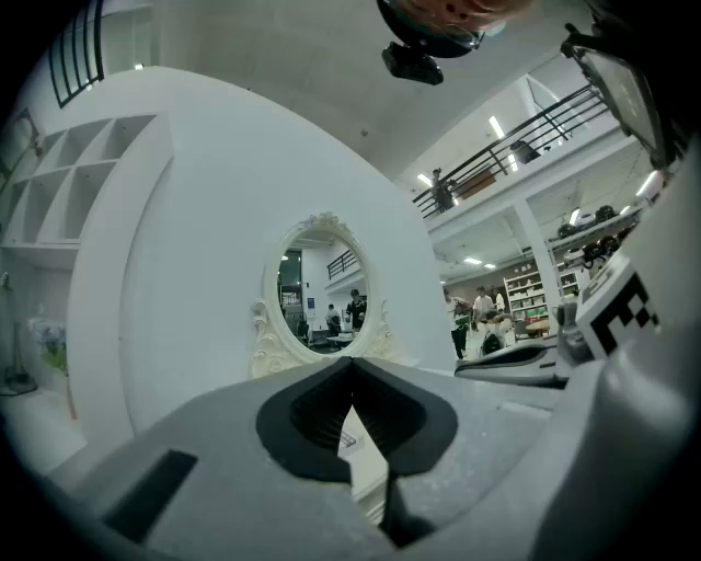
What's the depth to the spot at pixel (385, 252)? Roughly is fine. I'd estimate 1045 mm.
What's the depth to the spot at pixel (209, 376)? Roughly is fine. I'd estimate 428 mm.
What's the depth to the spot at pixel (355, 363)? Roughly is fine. I'd estimate 98 mm.
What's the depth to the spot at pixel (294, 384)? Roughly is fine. I'd estimate 71 mm.
